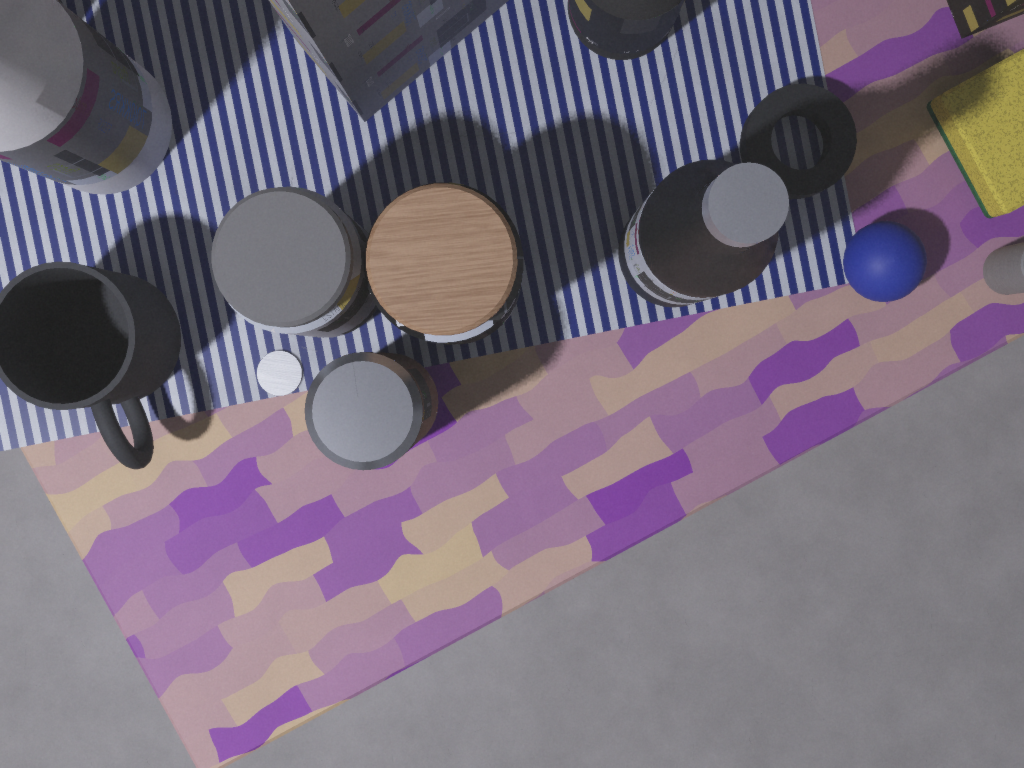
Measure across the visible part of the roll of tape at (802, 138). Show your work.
Real span ≈ 5.9 cm
Endpoints: (758, 104), (845, 172)
Span in the image = √((845 − 758)² + (172 − 104)²) = 110 px
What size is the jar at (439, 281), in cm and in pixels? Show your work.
Real span ≈ 7.0 cm
Endpoints: (430, 340), (456, 183)
Span in the image = √((456 − 430)² + (340 − 183)²) = 159 px
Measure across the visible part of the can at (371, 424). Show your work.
Real span ≈ 5.2 cm
Endpoints: (371, 352), (371, 469)
Span in the image = 469 − 352 = 117 px
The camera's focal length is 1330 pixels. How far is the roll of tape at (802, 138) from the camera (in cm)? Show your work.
Depth = focal length × real span / span in the image = 1330 × 5.9 / 110 = 71.3 cm
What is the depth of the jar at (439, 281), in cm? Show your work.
Depth = focal length × real span / span in the image = 1330 × 7.0 / 159 = 58.6 cm
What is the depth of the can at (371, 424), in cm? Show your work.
Depth = focal length × real span / span in the image = 1330 × 5.2 / 117 = 59.1 cm
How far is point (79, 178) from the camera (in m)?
0.665
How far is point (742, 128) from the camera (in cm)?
72.4
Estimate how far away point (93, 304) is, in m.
0.722
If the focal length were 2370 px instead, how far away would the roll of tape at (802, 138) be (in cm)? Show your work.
Depth = focal length × real span / span in the image = 2370 × 5.9 / 110 = 127.1 cm
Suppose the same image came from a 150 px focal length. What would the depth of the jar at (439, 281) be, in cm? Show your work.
Depth = focal length × real span / span in the image = 150 × 7.0 / 159 = 6.6 cm
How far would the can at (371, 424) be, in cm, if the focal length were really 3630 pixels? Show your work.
Depth = focal length × real span / span in the image = 3630 × 5.2 / 117 = 161.3 cm
